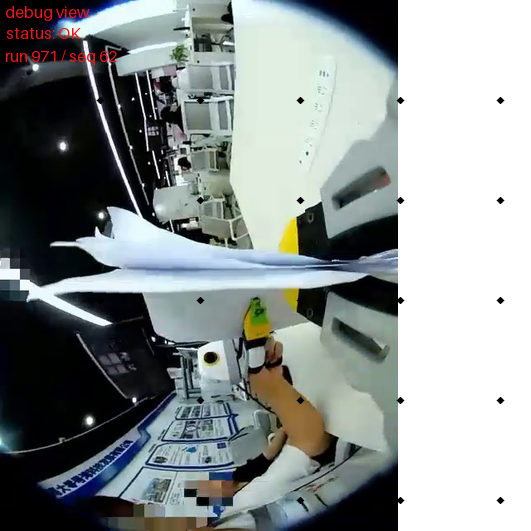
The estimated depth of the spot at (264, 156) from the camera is 17.8 inches.
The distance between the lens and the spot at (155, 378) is 32.0 inches.
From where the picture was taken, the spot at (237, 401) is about 127.0 inches away.
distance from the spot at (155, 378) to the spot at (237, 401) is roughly 148.4 inches
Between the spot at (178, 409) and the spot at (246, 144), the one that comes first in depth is the spot at (246, 144).
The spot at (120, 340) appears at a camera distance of 26.9 inches.
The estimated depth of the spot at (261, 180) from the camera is 21.1 inches.
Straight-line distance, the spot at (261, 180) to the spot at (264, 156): 3.9 inches.
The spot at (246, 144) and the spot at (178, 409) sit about 187.3 inches from each other.
